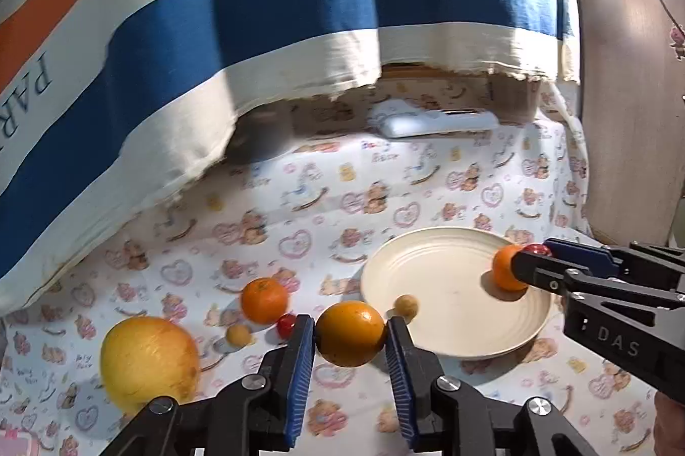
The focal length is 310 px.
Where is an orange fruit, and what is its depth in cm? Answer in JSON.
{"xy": [349, 329], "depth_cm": 11.3}
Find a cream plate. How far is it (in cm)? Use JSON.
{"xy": [467, 318], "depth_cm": 27.5}
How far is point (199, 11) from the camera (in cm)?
14.2
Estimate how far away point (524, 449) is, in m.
0.057
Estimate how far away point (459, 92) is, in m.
0.423
